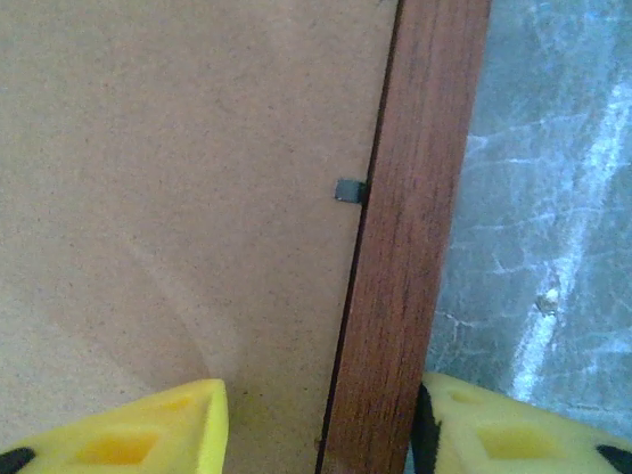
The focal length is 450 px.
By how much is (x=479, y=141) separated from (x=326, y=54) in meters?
0.04

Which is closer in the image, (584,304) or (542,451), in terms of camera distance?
(542,451)

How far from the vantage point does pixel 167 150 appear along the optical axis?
10.3cm

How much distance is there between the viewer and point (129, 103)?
0.10 m

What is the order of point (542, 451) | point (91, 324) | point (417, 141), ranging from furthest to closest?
point (91, 324) > point (417, 141) > point (542, 451)

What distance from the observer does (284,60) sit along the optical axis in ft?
0.32

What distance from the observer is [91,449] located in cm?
6.7

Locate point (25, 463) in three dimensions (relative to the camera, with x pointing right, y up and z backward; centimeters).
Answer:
(-4.0, -3.1, -6.1)

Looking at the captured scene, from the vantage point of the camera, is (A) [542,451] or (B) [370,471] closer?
(A) [542,451]

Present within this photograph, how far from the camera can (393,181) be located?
0.09 m

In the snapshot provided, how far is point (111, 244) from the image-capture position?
0.11m

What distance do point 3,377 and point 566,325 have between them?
134mm

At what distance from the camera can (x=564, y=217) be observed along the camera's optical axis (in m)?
0.09

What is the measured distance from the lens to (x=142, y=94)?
103 mm

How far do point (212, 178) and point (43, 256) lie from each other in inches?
1.88

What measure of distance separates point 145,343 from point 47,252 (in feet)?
0.11

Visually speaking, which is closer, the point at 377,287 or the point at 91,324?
the point at 377,287

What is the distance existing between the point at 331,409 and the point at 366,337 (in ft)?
0.05

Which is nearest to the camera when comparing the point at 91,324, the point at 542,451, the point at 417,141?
the point at 542,451

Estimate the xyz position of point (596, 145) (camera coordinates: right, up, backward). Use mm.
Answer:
(57, 19, -90)

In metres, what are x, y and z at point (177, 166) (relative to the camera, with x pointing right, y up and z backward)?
(-0.032, 0.016, -0.103)

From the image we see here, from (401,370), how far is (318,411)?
25 millimetres

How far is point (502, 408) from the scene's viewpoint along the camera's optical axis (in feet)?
0.24
